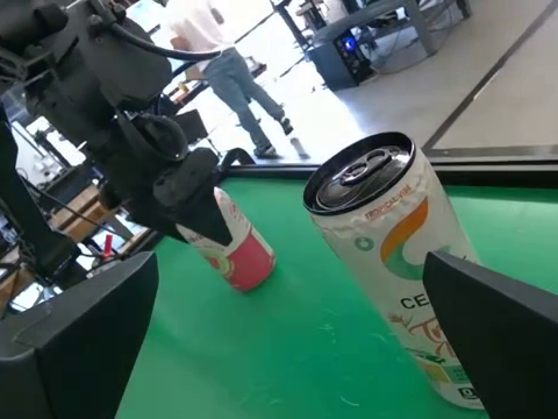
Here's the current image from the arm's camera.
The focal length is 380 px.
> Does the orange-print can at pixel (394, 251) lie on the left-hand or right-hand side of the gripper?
Right
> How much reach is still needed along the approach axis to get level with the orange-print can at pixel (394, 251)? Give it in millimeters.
52 mm
